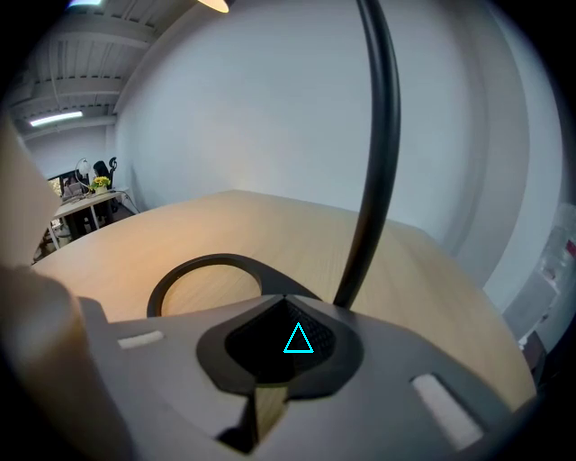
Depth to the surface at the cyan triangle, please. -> It's roughly 82 millimeters from the lens.
